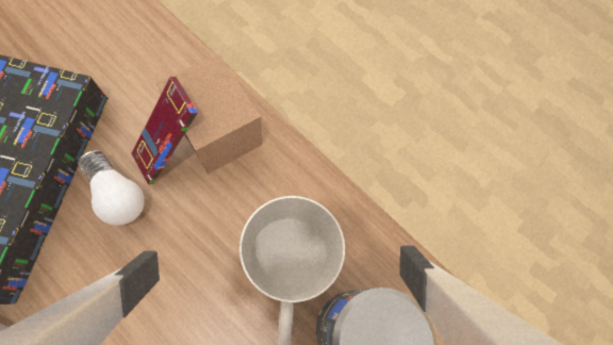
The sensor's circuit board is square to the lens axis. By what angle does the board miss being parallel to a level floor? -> about 20 deg
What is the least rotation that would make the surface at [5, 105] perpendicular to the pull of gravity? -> about 0 deg
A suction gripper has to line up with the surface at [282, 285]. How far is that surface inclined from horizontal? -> about 0 deg
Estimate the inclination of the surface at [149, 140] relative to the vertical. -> about 38 deg
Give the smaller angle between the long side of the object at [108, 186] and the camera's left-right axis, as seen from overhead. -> about 52 deg
